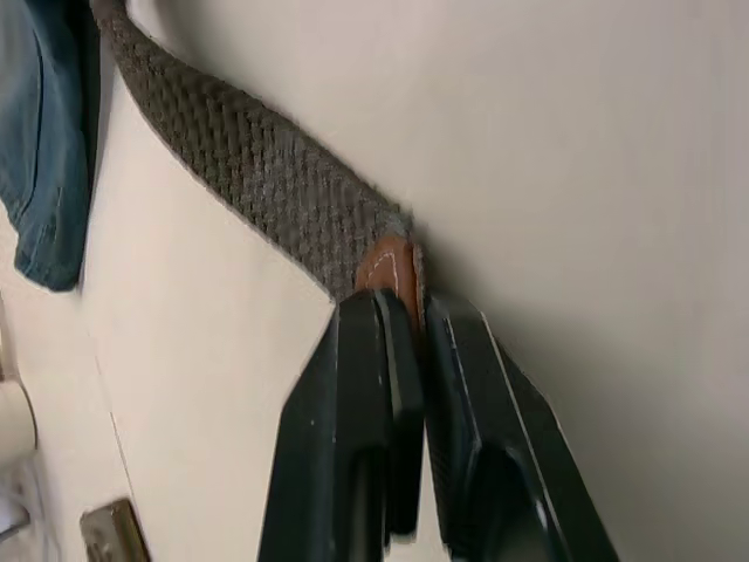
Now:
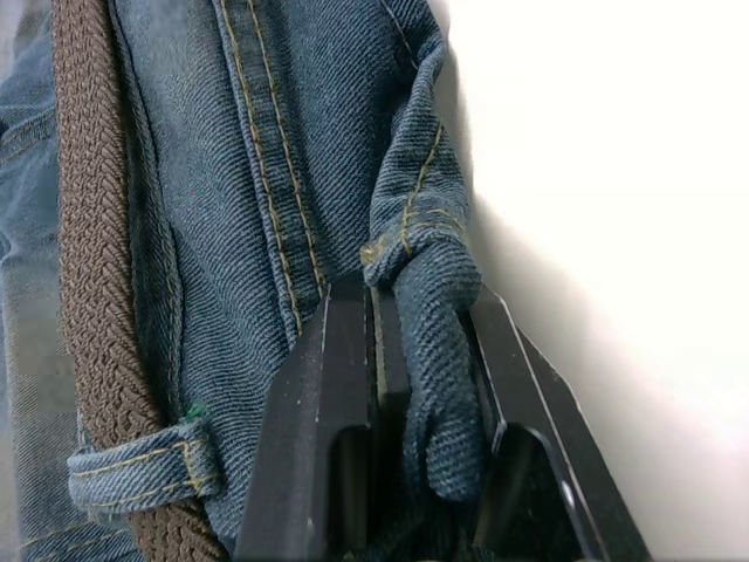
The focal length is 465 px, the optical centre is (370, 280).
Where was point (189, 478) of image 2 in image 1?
out of view
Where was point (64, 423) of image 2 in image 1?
out of view
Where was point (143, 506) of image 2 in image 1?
out of view
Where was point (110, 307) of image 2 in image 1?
out of view
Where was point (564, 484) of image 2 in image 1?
on the gripper
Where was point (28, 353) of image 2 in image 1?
out of view
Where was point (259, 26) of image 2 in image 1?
out of view
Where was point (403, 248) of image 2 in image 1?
moved
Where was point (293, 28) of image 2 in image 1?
out of view
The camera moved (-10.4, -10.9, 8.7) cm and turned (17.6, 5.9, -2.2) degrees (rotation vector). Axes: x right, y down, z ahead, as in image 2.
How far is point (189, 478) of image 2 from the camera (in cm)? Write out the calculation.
Match in image 1: out of view, so can't triangulate
Estimated depth ≈ 8.0 cm
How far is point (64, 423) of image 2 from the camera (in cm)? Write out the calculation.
Match in image 1: out of view, so can't triangulate
Estimated depth ≈ 13.1 cm
